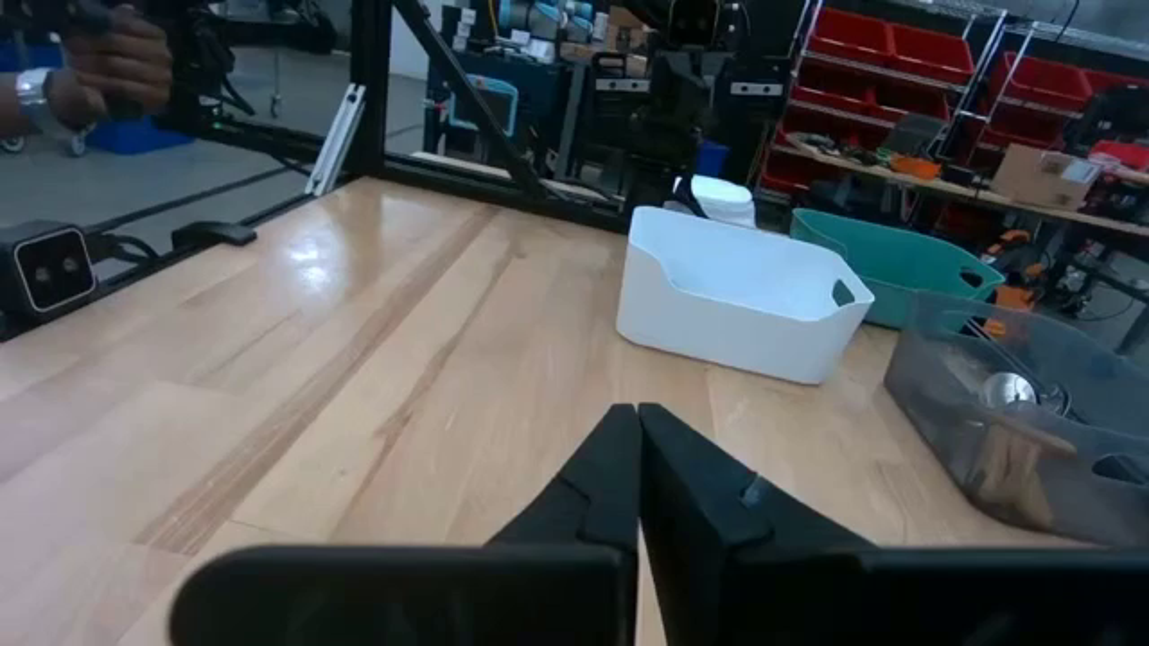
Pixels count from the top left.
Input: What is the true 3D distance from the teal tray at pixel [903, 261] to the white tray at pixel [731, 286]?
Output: Looks like 30.3 centimetres.
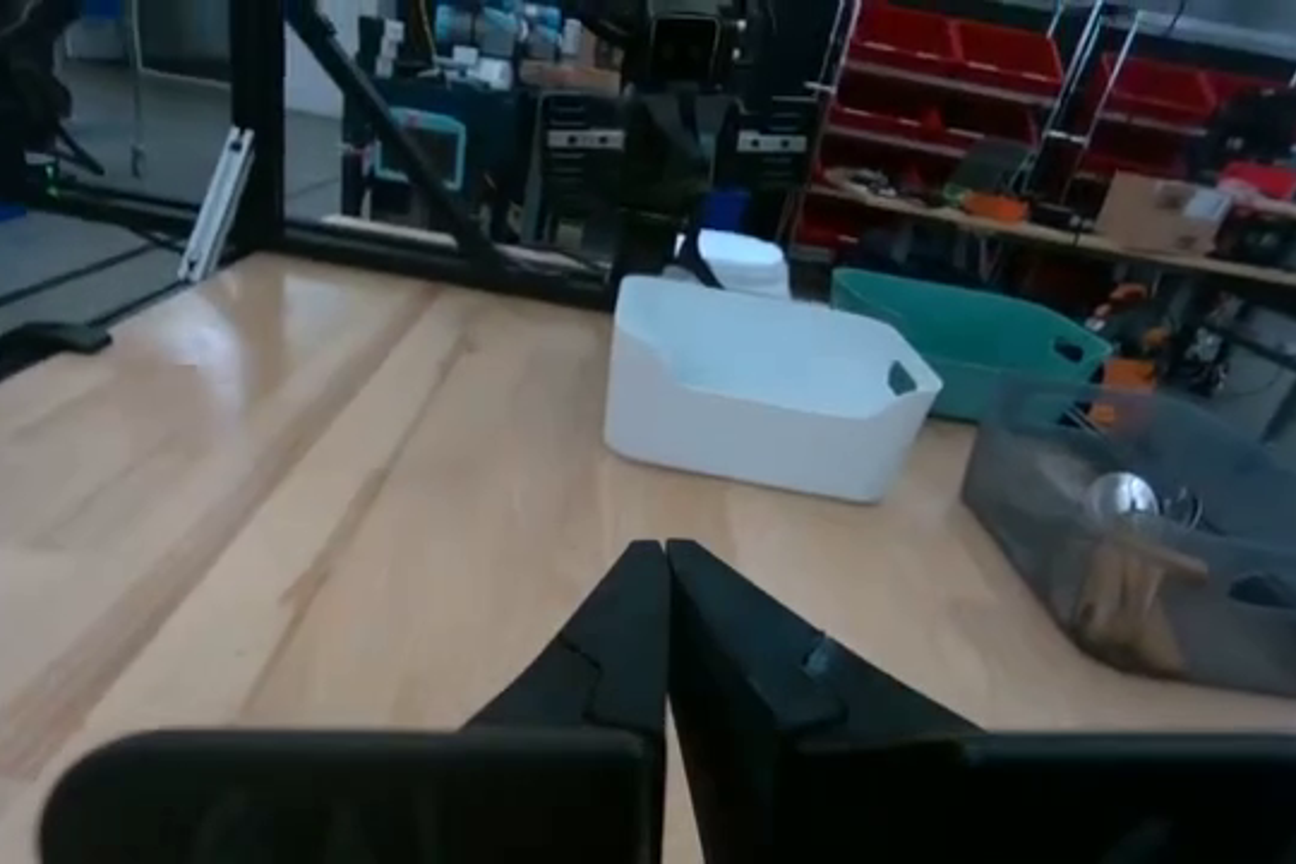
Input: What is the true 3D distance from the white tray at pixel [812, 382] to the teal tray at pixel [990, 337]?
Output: Looks like 27.3 centimetres.
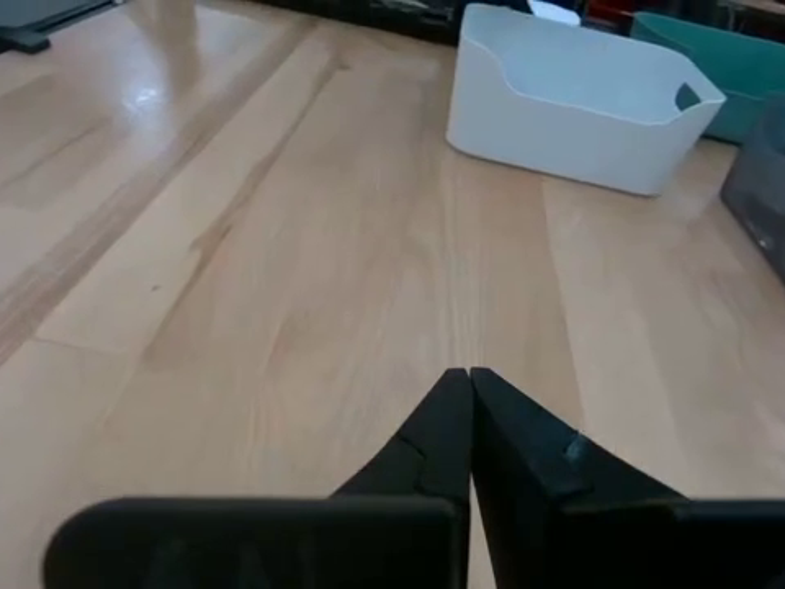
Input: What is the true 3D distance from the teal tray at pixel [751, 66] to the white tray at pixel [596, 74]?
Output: Looks like 28.3 centimetres.
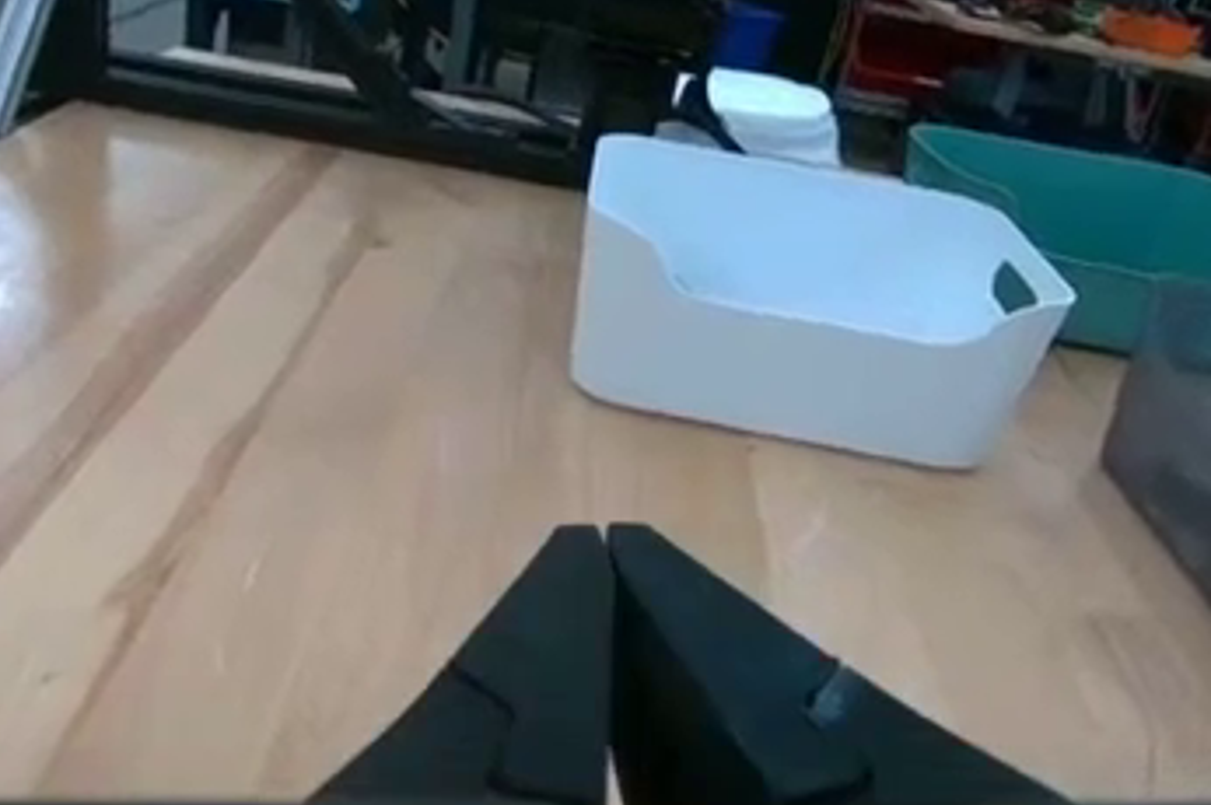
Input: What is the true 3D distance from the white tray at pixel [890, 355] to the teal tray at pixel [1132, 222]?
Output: Looks like 37.4 centimetres.
